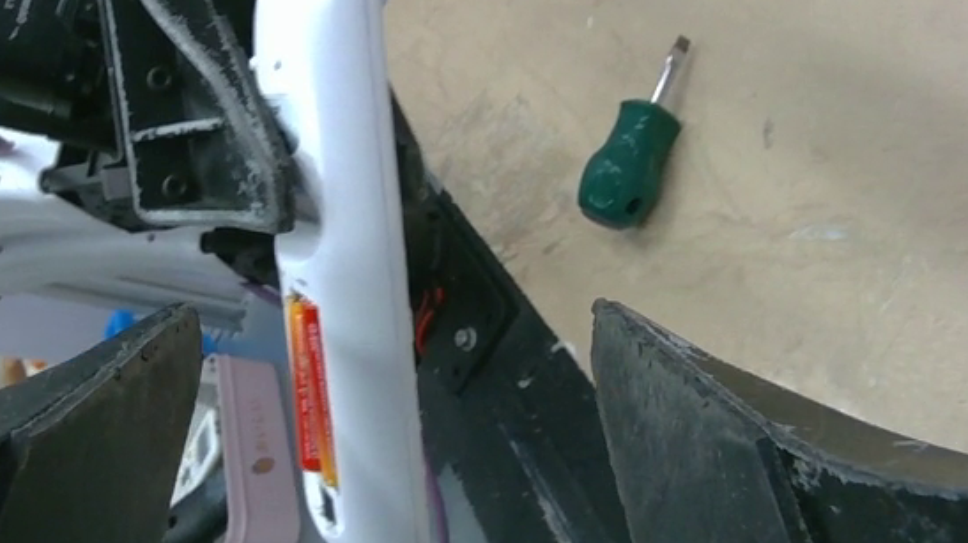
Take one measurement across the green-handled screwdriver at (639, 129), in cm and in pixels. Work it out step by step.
True size ≈ 2.8 cm
Edges: (616, 122), (675, 141)
Apparent size = sqrt((675 - 616)^2 + (141 - 122)^2) = 62 px
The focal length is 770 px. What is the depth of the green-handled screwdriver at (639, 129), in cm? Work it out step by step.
Depth = focal length * true size / apparent size = 770 * 2.8 / 62 = 34.8 cm
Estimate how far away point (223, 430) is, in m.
0.614
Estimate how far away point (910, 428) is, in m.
0.244
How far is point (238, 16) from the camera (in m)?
0.216
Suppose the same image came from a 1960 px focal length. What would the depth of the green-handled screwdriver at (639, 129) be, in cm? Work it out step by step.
Depth = focal length * true size / apparent size = 1960 * 2.8 / 62 = 88.5 cm
